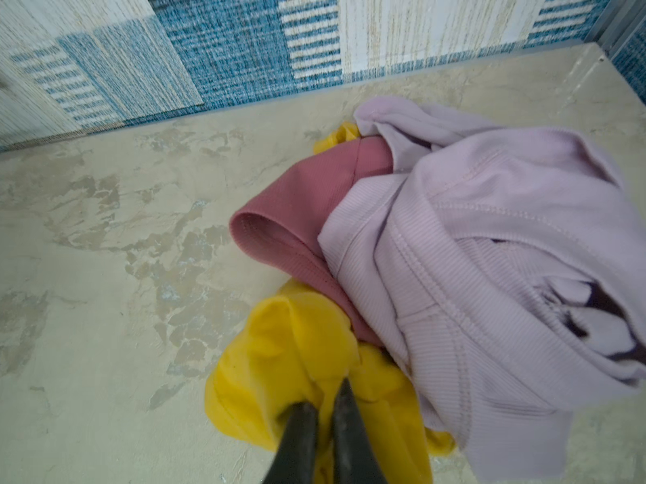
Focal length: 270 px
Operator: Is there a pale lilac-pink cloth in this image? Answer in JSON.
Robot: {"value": true}
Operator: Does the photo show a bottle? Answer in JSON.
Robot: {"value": false}
